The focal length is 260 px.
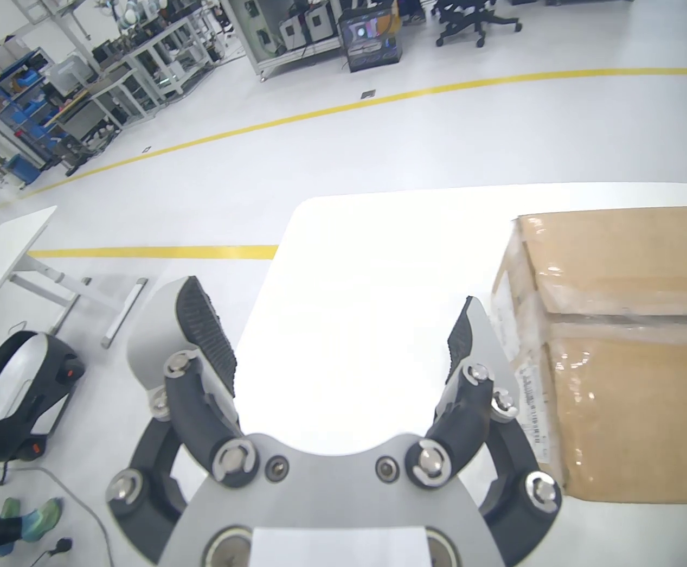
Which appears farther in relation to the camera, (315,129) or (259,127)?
(259,127)

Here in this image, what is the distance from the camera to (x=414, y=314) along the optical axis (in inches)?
16.44

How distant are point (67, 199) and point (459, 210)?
4.843 metres

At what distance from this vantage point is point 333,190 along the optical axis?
1586 millimetres

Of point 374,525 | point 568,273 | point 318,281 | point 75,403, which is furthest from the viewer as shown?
point 75,403

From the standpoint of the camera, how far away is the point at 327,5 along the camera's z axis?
7.621 feet

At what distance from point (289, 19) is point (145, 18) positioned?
2.836 metres

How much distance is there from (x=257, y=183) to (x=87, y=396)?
1685 millimetres

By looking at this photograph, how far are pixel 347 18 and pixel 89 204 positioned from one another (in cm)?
332.3

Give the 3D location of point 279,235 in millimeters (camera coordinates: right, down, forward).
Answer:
(-377, -281, 1523)

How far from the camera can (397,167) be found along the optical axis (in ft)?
4.997

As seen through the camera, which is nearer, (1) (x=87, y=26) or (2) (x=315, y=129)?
(2) (x=315, y=129)

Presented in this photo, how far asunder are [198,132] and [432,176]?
2.720 meters

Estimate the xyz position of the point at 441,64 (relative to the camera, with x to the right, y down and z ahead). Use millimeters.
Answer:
(776, -1735, 2001)

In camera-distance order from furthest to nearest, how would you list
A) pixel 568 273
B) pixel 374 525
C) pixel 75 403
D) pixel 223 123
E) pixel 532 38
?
pixel 223 123, pixel 532 38, pixel 75 403, pixel 568 273, pixel 374 525

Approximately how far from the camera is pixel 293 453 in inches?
2.37

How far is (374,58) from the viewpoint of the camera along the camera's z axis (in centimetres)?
223.8

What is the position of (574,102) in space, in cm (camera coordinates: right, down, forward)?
(133.2, -104.0, 140.3)

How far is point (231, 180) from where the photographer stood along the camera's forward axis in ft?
6.603

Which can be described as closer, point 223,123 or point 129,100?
point 223,123

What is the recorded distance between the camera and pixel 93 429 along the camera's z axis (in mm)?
1185

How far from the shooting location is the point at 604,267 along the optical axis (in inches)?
8.58

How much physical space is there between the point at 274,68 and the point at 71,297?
3238 millimetres
